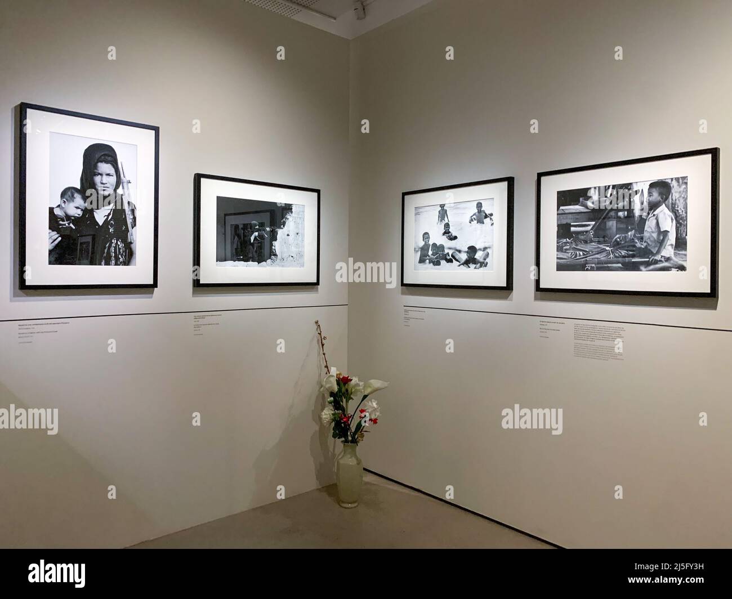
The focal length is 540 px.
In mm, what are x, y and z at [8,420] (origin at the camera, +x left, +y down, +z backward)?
(1574, 531, -2359)

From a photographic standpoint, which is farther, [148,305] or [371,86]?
[371,86]

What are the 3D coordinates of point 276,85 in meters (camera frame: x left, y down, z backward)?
(0.54, -1.30, -3.25)

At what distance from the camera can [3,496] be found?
235 centimetres

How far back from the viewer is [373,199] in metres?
3.58

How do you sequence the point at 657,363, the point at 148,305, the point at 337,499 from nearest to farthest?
1. the point at 657,363
2. the point at 148,305
3. the point at 337,499

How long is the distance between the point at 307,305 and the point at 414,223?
33.7 inches

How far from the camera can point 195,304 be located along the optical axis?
2.93 meters

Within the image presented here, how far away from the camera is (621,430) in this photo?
241 cm

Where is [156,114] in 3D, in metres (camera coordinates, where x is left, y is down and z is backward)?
(1.08, -0.95, -2.76)

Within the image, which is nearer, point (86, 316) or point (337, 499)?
point (86, 316)

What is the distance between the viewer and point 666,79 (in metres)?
2.25

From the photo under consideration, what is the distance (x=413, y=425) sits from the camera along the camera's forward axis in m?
3.38

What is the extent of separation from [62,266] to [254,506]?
1727mm

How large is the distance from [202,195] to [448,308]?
152cm

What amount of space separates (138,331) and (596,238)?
2.27 metres

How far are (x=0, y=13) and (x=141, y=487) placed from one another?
2.28m

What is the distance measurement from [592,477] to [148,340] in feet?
7.46

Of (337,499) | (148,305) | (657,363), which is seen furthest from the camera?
(337,499)

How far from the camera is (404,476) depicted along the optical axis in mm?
3445

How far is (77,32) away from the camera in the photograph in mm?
2496

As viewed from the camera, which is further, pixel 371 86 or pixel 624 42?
pixel 371 86

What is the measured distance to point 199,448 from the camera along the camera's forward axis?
2.96m
